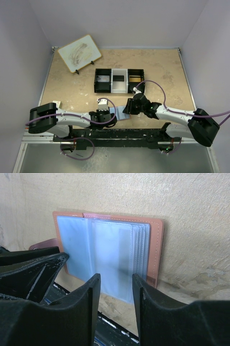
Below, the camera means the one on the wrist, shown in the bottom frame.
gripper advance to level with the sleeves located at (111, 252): 1.1 in
